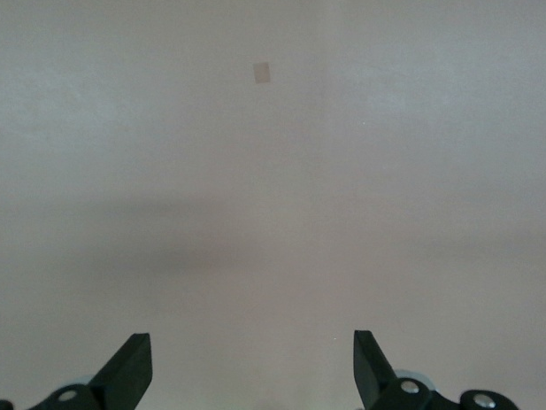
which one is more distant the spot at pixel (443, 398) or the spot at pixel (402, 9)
spot at pixel (402, 9)
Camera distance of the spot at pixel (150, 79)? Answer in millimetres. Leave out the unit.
531
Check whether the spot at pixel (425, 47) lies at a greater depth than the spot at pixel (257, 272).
nope
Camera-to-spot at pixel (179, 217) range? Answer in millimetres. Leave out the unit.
579
